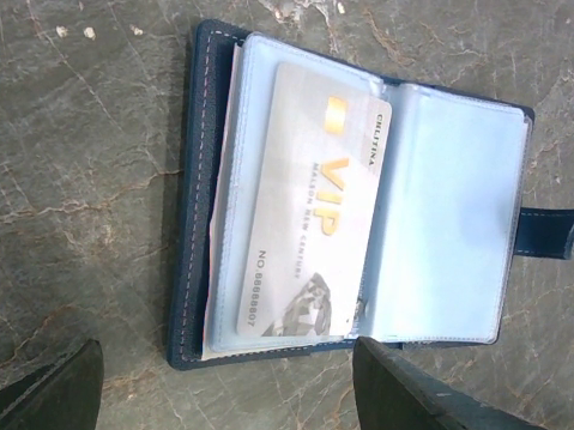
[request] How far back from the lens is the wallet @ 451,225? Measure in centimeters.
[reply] It's 20.8 cm away.
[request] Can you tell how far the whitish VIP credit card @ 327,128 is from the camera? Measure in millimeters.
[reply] Somewhere near 169 mm.
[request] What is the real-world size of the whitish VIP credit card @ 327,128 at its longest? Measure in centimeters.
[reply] I'd put the whitish VIP credit card @ 327,128 at 8.6 cm.
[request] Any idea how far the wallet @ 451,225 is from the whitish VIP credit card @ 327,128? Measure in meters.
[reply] Looks like 0.074 m.
